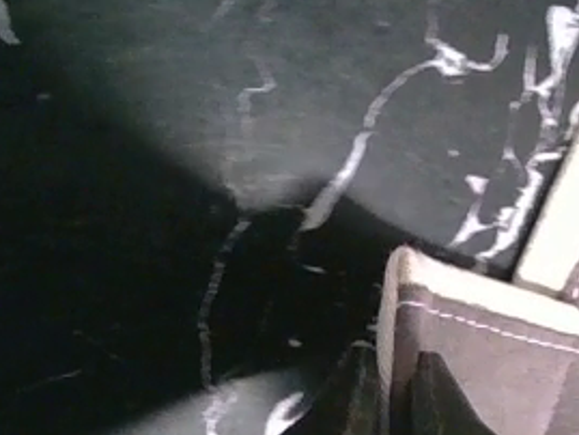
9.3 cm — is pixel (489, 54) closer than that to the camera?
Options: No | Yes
No
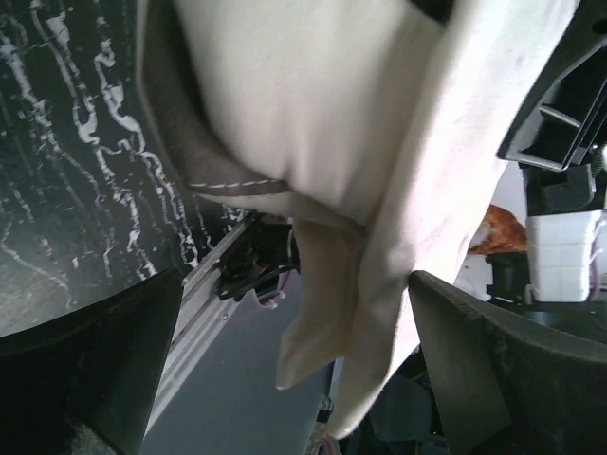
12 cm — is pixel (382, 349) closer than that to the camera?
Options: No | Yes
No
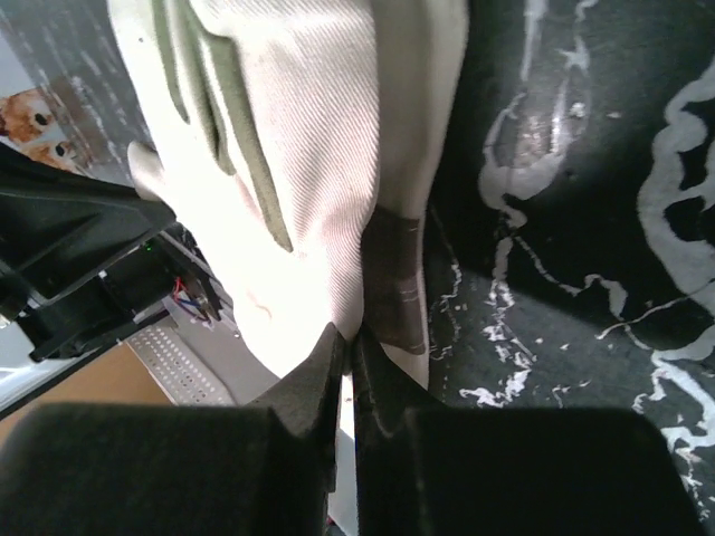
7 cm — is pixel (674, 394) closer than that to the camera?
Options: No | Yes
No
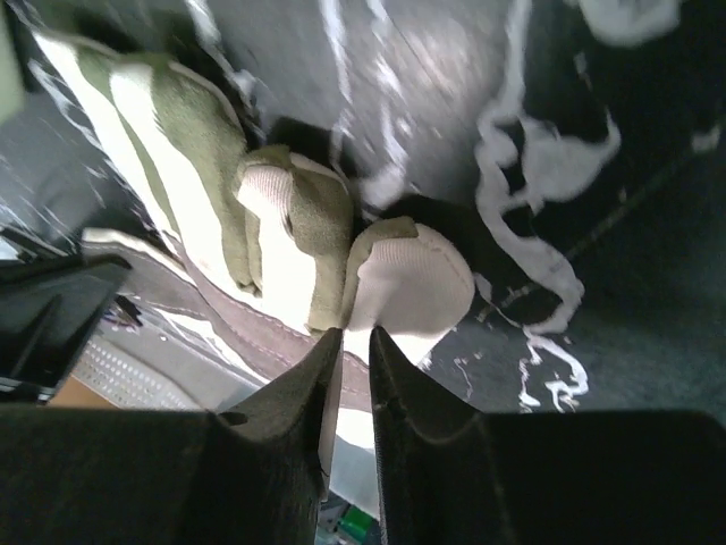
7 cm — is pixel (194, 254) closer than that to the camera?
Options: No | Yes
No
